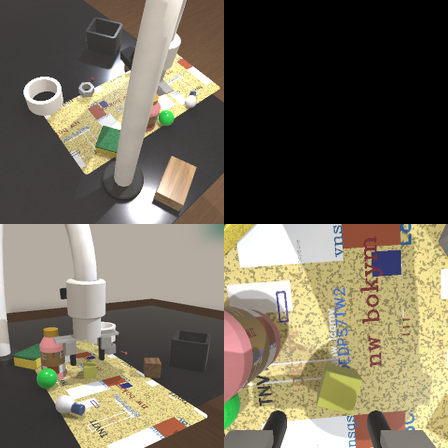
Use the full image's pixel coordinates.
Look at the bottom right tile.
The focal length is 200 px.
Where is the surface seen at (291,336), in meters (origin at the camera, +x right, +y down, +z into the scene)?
(-0.037, 0.001, 0.163)

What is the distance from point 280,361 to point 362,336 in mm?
71

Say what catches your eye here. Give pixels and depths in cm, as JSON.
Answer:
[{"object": "block", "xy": [339, 389], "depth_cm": 14.1}]

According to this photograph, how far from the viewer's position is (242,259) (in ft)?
0.511

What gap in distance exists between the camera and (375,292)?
6.44 inches

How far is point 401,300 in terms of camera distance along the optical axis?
16.5 cm

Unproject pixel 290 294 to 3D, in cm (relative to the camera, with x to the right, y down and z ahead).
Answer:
(-3.6, -3.3, 16.0)

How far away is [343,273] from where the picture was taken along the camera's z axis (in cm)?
16.1

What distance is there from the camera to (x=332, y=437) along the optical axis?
0.172 m

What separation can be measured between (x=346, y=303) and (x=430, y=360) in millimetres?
86

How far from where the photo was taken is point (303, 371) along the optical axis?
0.165 metres

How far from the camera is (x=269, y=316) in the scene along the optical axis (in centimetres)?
16.0

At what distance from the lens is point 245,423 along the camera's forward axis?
166mm
